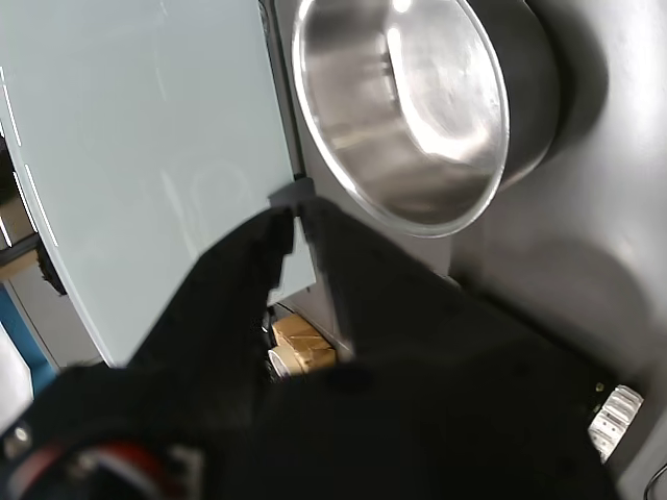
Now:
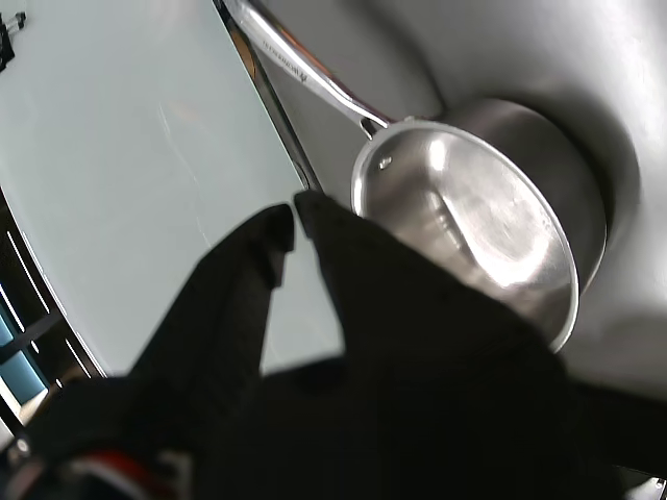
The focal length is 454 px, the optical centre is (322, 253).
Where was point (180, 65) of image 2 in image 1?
out of view
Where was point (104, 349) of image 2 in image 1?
[23, 137]
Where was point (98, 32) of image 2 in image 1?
out of view
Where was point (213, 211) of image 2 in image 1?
[166, 24]
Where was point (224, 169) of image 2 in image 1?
out of view
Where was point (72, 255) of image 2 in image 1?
[21, 42]
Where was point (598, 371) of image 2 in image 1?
[513, 288]
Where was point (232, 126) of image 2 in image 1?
out of view
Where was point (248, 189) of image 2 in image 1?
[208, 12]
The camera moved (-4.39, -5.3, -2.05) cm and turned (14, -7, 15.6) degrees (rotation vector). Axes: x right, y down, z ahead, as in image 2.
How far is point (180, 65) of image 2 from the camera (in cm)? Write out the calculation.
Match in image 1: out of view, so can't triangulate
Estimated depth ≈ 52.0 cm
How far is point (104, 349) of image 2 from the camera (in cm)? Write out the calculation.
Match in image 1: (23, 137)
Lens distortion: too large to triangulate
Estimated depth ≈ 47.8 cm
